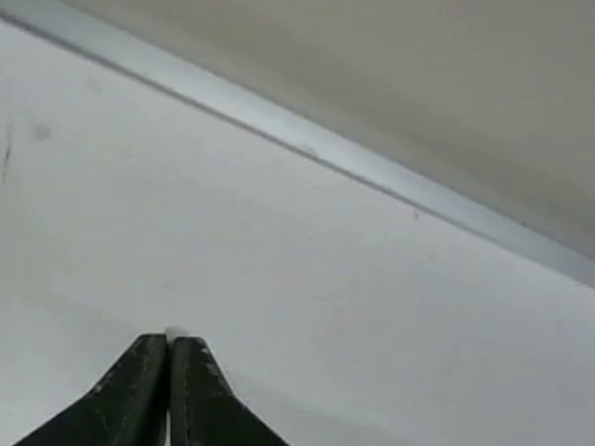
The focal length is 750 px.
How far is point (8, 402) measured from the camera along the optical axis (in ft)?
0.920

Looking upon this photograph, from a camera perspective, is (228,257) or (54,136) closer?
(54,136)

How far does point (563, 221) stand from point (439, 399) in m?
0.155

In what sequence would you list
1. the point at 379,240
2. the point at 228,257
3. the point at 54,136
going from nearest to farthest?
the point at 54,136
the point at 228,257
the point at 379,240

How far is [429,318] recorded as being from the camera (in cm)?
41.8

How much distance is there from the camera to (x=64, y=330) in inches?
11.91

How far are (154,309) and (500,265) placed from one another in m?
0.228

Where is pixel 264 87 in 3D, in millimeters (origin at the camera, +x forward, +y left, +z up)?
(404, 18, 72)

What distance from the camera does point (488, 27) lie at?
1.122 feet

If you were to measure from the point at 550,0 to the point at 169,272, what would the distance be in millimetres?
196

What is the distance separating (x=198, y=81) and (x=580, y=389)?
0.958 ft

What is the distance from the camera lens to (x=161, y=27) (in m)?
0.369

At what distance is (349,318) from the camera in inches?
15.28

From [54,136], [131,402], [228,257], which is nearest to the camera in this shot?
[131,402]

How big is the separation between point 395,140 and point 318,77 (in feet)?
0.220

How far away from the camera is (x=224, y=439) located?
0.089m

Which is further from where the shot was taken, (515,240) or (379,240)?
(515,240)

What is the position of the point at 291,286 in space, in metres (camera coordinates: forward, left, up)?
(0.374, 0.004, -0.032)

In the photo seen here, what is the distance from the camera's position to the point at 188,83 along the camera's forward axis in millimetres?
380

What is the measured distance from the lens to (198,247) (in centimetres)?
35.1

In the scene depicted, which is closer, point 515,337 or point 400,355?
point 400,355

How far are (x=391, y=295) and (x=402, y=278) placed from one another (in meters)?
0.014

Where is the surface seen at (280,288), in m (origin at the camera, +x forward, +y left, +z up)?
(0.370, 0.009, -0.032)
